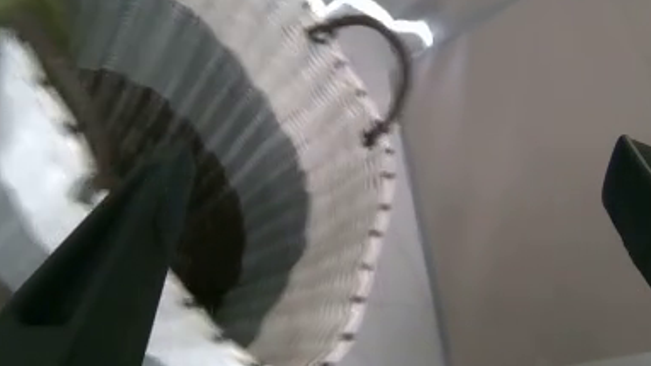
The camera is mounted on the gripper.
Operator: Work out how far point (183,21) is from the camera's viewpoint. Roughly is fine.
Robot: About 72 centimetres.
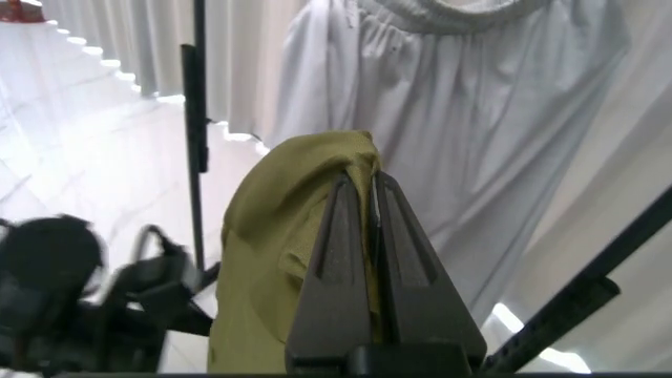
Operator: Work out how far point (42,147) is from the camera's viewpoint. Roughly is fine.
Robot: About 143 centimetres.
